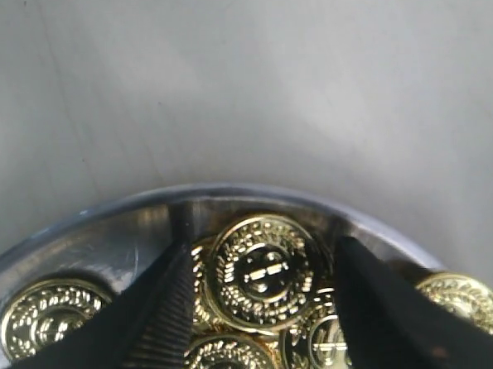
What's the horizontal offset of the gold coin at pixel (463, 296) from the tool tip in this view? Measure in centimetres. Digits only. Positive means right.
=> 5.7
